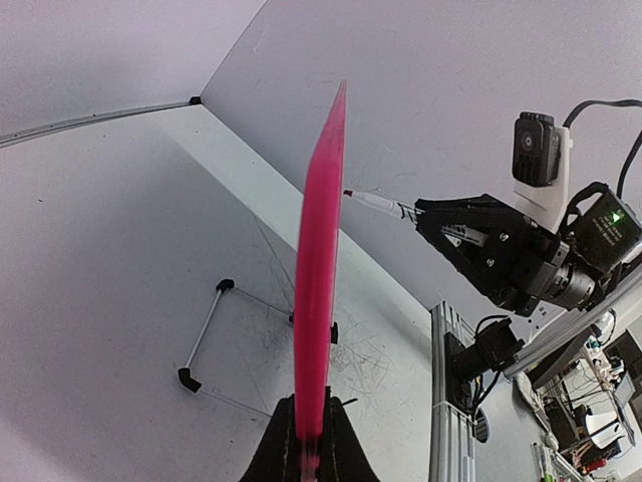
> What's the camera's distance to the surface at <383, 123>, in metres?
Around 0.641 metres
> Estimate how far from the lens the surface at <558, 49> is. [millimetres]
Around 480 millimetres
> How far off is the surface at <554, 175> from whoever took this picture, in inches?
Around 8.3 inches
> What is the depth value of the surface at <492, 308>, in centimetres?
Around 71.9 centimetres
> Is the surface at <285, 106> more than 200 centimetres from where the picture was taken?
No
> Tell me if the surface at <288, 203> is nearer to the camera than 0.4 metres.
No
